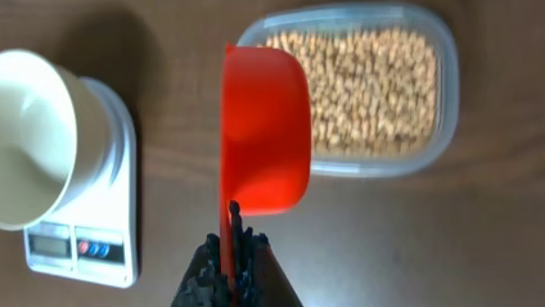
Q: Estimate depth: the spot at pixel column 216, row 34. Measure in centimetres. Answer in JSON.
A: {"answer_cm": 41.1}
Q: Give me the depth of the spot at pixel column 276, row 243. Measure in centimetres. Answer in JSON.
A: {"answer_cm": 39.8}
Q: So how far away from us is the spot at pixel column 162, row 114 in this picture in centimetres? Answer in JSON.
A: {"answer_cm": 43.1}
Q: Compute the norm of the vector from the spot at pixel column 221, row 35 to the spot at pixel column 162, row 114. Measure in centimetres. Answer in JSON.
A: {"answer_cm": 10.4}
